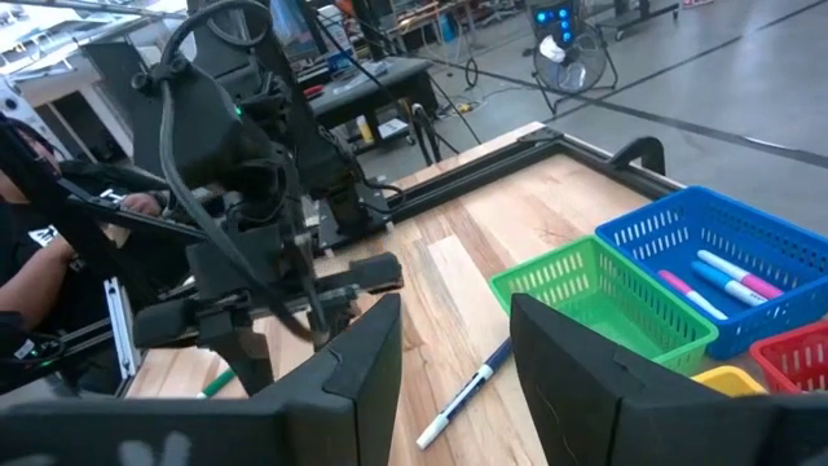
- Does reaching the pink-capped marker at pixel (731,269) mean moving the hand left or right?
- right
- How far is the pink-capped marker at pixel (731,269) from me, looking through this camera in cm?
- approx. 36.2 cm
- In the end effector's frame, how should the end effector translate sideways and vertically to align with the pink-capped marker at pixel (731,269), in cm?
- 26.4 cm to the right, 10.0 cm down
